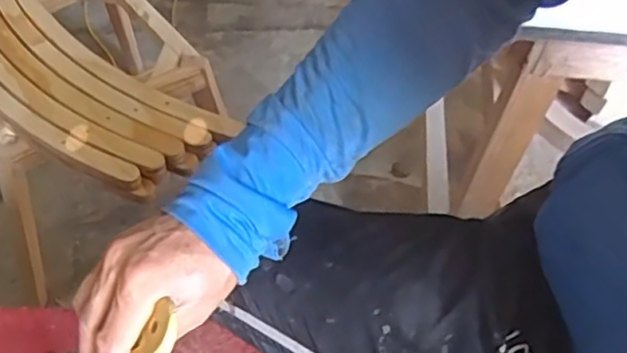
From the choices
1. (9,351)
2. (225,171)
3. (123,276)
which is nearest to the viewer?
(123,276)

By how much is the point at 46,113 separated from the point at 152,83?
23.2cm

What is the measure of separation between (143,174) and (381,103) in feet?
2.220

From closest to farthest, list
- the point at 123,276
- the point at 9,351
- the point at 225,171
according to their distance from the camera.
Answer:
the point at 123,276
the point at 225,171
the point at 9,351

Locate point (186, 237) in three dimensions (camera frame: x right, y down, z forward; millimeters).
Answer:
(-79, 37, 382)

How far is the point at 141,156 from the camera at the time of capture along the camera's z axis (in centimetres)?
101.9

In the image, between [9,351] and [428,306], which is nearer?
[428,306]

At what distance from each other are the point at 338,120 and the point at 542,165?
934 millimetres

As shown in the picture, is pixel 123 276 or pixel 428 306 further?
pixel 428 306

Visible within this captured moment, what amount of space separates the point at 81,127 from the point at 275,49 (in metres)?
0.981

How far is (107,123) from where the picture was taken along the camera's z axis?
1062 mm

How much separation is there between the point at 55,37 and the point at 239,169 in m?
0.963

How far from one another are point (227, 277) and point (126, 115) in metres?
0.765

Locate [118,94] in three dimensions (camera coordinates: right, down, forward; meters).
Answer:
(-0.356, -0.149, 1.116)

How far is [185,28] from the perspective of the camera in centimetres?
197.8

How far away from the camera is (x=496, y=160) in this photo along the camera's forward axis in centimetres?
90.5

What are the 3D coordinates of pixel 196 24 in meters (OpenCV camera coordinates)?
(-0.380, -0.481, 2.008)

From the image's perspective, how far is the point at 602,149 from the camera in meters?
0.419

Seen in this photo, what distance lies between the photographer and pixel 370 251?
0.470 metres

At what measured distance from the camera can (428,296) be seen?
436mm

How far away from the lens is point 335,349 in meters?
0.447

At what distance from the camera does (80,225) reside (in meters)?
1.453
